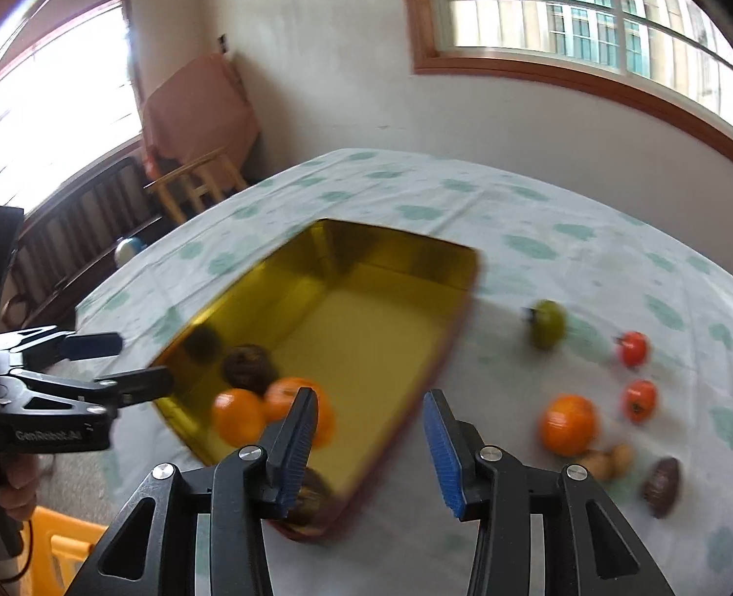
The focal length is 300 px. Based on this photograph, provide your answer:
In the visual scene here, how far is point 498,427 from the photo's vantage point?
16.8 cm

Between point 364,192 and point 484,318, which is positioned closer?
point 484,318

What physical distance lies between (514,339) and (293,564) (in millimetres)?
223

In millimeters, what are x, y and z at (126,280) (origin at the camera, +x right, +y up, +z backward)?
(-403, 37, -388)

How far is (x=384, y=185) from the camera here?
492 mm

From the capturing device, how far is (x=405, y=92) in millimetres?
1014

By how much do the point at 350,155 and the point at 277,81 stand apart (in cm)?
142.3

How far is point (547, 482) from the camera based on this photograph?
62 millimetres

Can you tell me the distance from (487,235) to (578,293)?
0.134 meters

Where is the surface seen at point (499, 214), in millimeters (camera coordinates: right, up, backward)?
(185, 120, -382)

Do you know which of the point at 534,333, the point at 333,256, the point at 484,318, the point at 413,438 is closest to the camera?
the point at 413,438

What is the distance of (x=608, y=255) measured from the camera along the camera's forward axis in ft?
0.952

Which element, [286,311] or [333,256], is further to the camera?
[333,256]

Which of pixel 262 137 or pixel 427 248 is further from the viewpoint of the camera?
pixel 262 137

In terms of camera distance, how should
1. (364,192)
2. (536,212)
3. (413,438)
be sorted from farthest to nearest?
(364,192) → (536,212) → (413,438)

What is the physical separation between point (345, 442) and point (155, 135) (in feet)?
7.385

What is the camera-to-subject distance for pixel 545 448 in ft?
0.489

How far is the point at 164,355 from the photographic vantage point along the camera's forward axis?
18.8 centimetres

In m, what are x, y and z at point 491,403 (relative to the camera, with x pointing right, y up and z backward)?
(0.085, -0.070, -0.182)

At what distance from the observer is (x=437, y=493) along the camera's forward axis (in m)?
0.142

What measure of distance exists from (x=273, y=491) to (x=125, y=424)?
0.792 ft

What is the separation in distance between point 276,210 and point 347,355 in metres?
0.339

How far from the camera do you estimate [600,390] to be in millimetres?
169
